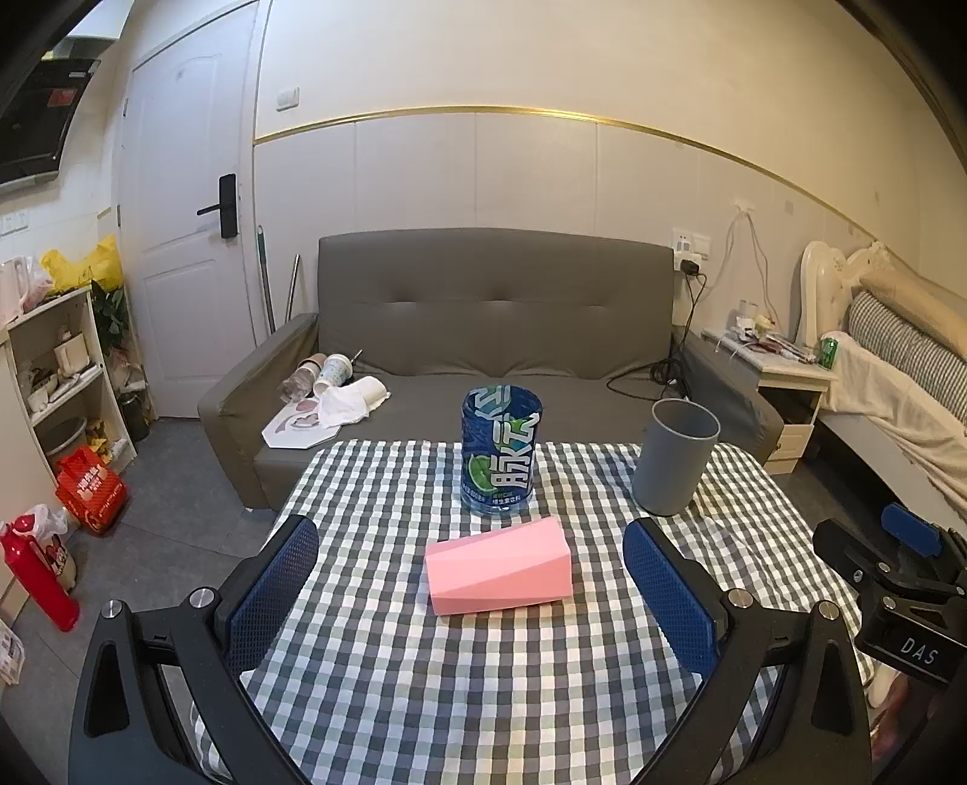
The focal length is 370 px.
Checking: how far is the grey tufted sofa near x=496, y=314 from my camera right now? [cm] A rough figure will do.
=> 109
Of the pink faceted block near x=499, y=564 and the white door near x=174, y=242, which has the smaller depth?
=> pink faceted block
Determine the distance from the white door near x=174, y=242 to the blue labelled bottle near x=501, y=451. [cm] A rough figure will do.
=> 166
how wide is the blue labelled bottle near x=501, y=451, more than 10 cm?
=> No
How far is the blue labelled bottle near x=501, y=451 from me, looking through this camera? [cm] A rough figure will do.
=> 30
